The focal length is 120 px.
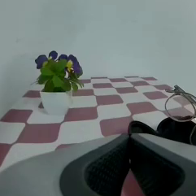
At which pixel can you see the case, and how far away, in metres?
(185, 131), 0.207 metres

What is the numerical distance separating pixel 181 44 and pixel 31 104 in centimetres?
85.5

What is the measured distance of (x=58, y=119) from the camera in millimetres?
313

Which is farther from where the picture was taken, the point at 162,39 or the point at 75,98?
the point at 162,39

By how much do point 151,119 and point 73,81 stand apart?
21.4 cm

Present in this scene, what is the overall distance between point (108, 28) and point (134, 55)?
0.663ft

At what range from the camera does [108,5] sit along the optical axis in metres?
0.501

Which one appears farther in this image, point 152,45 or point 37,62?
point 152,45

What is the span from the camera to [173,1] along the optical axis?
49.7 cm

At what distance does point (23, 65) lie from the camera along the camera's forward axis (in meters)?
0.578

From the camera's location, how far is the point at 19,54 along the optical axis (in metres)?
0.555

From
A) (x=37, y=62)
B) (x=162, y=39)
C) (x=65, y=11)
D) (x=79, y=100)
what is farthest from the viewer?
(x=162, y=39)

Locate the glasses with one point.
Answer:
[184,105]

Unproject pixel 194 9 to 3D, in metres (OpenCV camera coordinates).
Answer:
(0.628, -0.590, 0.518)

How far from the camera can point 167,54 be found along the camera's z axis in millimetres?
633

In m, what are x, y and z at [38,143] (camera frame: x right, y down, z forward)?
(-0.117, 0.090, 0.239)

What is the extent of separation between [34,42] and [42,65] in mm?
374

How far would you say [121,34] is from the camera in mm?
568

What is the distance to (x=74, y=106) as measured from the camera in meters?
0.375
